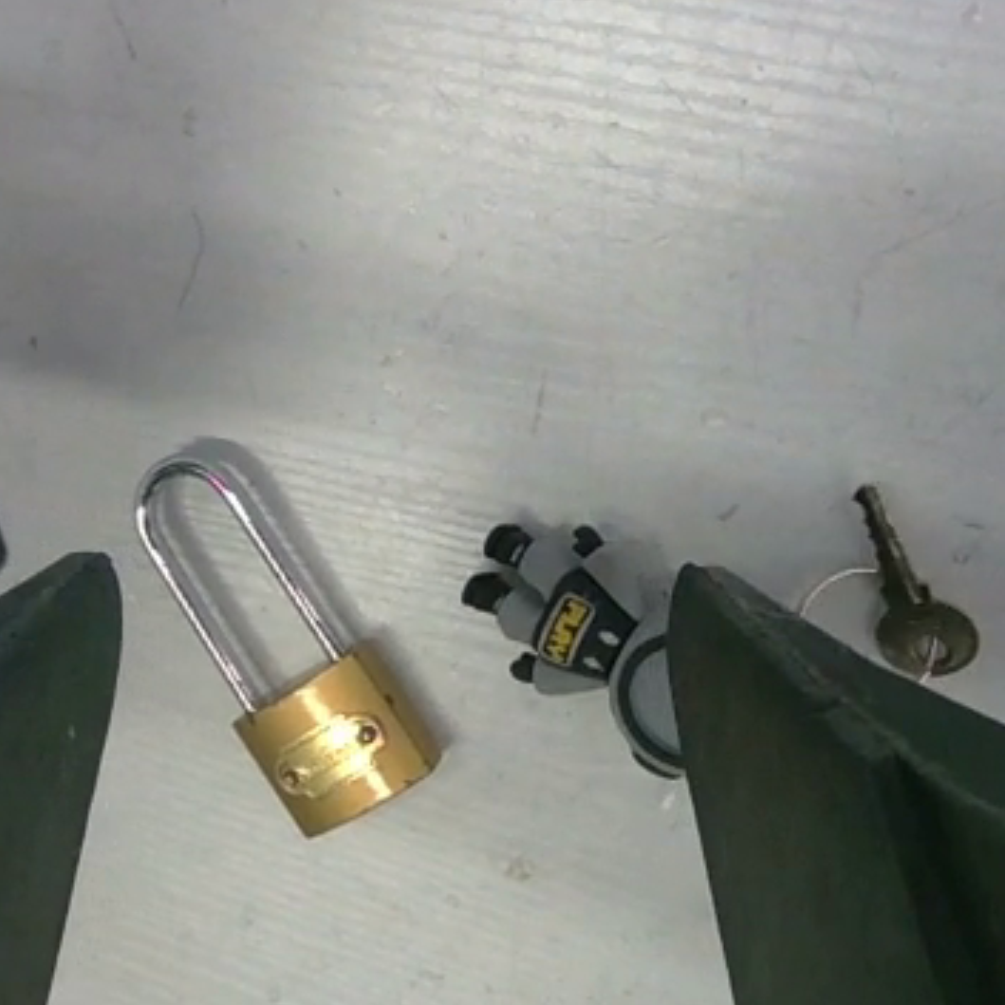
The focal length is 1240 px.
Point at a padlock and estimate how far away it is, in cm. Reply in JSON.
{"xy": [337, 735], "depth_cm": 22.0}
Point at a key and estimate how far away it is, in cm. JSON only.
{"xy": [923, 627], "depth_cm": 19.4}
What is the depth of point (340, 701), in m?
0.221
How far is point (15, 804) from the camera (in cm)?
11.0
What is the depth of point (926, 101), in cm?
18.5
